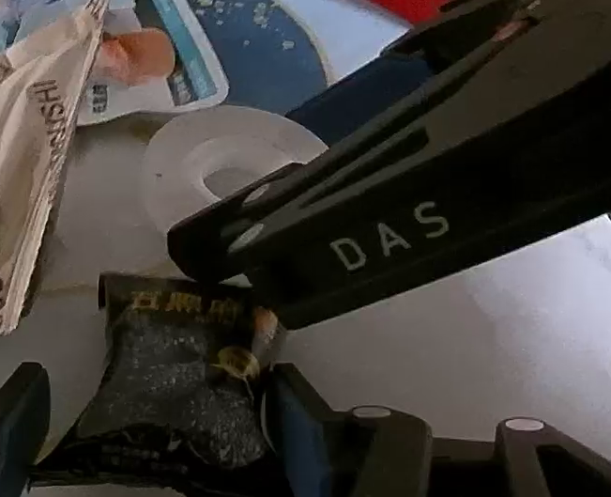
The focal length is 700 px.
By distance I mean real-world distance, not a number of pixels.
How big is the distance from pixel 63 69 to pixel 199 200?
51mm

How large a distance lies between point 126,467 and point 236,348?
0.034 m

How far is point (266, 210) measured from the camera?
0.138m

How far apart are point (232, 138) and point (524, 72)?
117mm

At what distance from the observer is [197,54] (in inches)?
9.87

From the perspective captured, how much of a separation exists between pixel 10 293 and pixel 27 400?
32 millimetres

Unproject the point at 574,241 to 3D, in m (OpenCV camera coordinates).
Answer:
(0.100, -0.001, 0.246)

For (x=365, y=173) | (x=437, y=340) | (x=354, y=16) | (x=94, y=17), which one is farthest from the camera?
(x=354, y=16)

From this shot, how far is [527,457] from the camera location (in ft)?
0.292

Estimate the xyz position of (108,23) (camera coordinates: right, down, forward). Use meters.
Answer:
(-0.075, -0.087, 0.256)

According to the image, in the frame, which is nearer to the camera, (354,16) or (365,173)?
(365,173)

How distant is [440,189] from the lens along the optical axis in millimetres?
100

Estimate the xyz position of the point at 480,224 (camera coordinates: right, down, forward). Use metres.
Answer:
(0.026, -0.003, 0.101)

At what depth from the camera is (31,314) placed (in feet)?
0.599

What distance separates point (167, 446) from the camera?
0.419 ft

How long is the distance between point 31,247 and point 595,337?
0.570 ft

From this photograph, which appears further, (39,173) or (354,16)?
(354,16)

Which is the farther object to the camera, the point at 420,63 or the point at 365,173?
the point at 420,63

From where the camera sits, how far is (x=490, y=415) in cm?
18.9

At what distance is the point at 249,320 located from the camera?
152 mm

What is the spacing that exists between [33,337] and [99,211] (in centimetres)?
5.1

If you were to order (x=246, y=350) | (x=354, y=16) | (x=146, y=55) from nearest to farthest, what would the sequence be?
(x=246, y=350) < (x=146, y=55) < (x=354, y=16)

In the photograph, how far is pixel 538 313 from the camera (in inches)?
8.60
